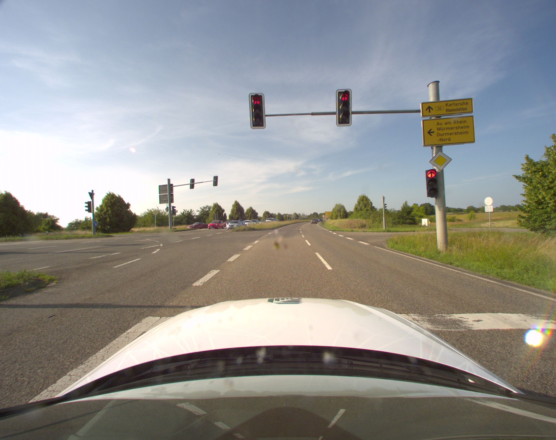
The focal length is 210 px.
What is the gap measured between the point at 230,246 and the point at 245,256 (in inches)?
141

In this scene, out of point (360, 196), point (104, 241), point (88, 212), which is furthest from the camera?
point (360, 196)

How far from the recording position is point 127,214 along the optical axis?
39275 mm

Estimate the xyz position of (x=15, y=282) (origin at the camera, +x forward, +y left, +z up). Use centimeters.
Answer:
(458, 586, -139)

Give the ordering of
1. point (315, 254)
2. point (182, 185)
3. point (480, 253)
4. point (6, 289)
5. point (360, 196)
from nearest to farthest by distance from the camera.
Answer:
point (6, 289)
point (480, 253)
point (315, 254)
point (182, 185)
point (360, 196)

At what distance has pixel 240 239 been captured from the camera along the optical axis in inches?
664

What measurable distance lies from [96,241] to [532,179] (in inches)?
1186

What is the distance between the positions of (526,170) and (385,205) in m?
12.4

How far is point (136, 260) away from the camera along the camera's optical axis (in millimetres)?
8042

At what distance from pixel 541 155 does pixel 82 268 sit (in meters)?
22.0

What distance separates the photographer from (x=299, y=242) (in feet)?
44.7

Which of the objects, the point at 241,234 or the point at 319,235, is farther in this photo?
the point at 241,234

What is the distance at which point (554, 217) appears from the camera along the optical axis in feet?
35.5

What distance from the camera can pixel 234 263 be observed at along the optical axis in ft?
24.1

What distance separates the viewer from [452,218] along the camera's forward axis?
53.6 metres

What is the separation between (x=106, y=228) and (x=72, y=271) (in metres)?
39.3

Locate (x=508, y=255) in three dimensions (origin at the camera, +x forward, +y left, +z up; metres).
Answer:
(6.50, -7.08, -1.13)

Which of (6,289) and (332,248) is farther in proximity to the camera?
(332,248)

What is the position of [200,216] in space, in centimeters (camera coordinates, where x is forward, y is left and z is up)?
(7752, 3021, 82)

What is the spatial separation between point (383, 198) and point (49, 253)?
27656mm

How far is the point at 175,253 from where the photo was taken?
9633 mm

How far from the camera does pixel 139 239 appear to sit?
57.1 feet

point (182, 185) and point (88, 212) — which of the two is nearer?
point (88, 212)
